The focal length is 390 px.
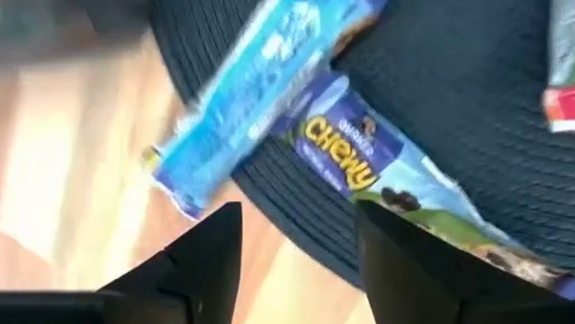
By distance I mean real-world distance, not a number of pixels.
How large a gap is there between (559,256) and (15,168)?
0.29 m

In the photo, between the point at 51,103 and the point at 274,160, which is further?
the point at 51,103

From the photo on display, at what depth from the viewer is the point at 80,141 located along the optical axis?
21.4cm

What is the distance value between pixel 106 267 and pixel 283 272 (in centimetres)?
11.4

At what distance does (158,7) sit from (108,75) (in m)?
0.05

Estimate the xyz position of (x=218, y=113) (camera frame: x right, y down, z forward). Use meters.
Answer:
(-0.029, -0.021, 0.164)

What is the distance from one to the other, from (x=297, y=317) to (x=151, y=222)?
93mm

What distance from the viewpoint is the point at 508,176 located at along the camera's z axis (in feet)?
0.51

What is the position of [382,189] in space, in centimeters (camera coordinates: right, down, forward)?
(3.5, 1.0, 15.0)

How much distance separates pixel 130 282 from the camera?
0.06 m

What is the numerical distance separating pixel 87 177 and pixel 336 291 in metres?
0.15

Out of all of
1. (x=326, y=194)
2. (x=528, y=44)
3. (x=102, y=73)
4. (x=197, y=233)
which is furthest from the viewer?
(x=102, y=73)

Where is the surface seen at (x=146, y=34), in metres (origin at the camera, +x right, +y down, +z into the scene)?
(-0.068, -0.061, 0.183)

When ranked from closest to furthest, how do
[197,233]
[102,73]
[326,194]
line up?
[197,233] < [326,194] < [102,73]

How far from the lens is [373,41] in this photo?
0.16 metres

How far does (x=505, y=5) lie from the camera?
14.1 cm

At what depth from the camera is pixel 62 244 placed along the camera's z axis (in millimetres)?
239

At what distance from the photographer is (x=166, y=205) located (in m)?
0.21

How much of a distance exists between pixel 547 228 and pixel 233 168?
0.421 feet

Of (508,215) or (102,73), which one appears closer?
(508,215)

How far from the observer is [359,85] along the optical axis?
16.2 centimetres

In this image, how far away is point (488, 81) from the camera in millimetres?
149

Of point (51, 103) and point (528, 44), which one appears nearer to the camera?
point (528, 44)
